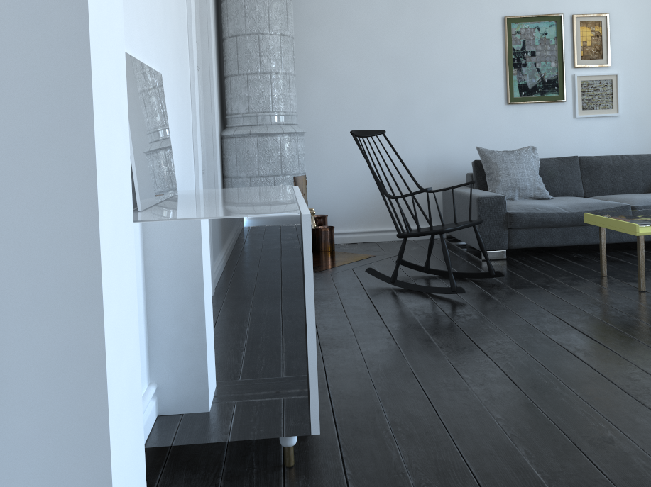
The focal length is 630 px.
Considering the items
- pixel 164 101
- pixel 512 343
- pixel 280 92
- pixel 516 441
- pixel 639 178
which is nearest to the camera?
pixel 516 441

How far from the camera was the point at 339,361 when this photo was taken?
107 inches

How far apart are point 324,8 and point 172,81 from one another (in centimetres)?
300

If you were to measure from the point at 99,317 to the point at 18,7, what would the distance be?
1.62 ft

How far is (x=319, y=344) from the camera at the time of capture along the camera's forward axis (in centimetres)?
301

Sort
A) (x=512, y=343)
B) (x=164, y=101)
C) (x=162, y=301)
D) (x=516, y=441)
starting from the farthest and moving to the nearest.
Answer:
(x=512, y=343)
(x=164, y=101)
(x=516, y=441)
(x=162, y=301)

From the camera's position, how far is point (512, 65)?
5.62m

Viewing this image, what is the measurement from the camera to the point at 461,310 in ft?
11.2

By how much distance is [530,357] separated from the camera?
267 cm

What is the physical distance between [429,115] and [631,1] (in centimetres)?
221

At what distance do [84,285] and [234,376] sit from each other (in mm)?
842

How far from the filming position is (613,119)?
18.9 ft

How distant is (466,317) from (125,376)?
7.93 feet

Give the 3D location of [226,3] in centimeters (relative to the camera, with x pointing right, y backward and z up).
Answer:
(-80, -488, 195)

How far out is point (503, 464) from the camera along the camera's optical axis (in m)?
1.85

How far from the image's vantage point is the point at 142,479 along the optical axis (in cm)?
125

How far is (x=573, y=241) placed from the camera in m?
4.72

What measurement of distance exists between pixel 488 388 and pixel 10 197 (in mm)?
1877

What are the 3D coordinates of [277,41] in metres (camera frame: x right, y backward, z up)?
(-0.39, -4.88, 1.62)

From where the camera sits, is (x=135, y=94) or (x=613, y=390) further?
(x=613, y=390)

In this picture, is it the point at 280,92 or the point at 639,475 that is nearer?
the point at 639,475

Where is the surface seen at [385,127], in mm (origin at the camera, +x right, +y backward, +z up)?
(553, -5632, 1060)

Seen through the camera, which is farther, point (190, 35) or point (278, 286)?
point (190, 35)
